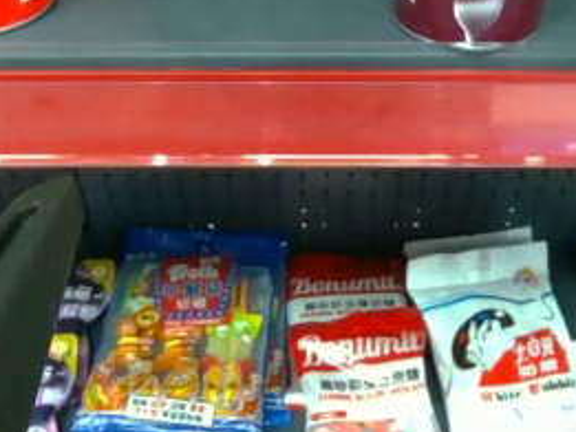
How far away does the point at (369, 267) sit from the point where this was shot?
Approximately 73.6 centimetres.
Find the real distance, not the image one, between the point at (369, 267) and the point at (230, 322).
Approximately 15.7 centimetres.
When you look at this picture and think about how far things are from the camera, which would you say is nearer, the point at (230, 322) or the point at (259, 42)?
The point at (259, 42) is nearer.
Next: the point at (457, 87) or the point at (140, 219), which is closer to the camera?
Should be the point at (457, 87).
